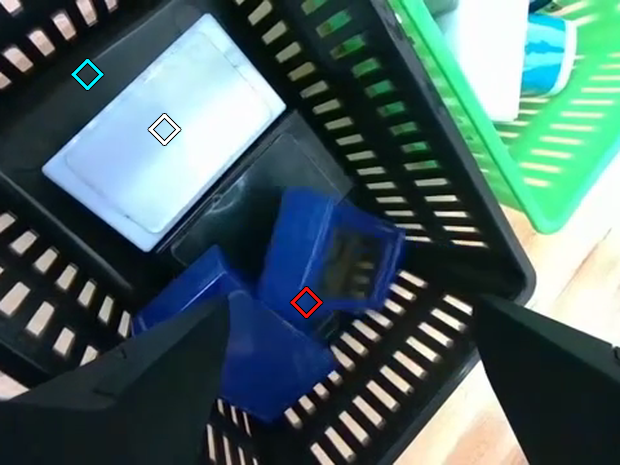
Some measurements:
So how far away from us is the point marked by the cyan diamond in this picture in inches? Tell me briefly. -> Somewhere near 4.7 in.
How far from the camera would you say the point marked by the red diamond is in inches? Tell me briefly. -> Around 4.9 in.
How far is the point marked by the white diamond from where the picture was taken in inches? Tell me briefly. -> 4.6 in, roughly.
